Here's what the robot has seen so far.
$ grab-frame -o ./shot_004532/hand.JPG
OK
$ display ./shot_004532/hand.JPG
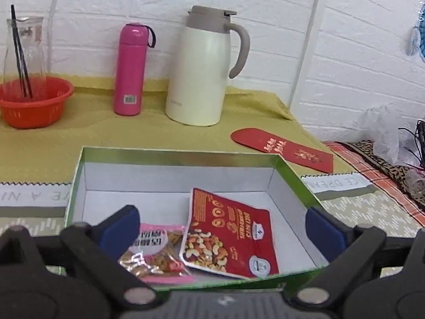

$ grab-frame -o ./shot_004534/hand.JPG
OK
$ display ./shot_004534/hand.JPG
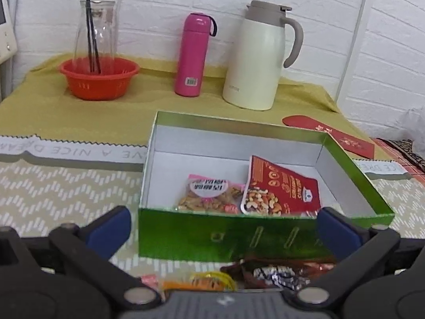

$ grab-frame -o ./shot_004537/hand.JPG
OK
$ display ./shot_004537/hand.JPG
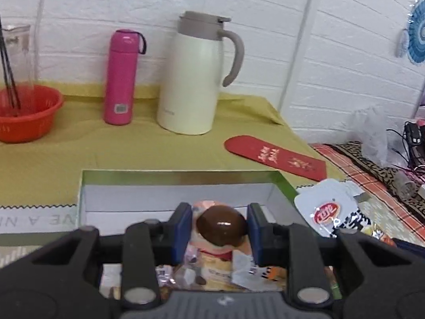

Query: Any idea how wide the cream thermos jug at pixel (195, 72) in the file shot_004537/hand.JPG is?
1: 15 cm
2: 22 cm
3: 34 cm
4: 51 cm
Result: 1
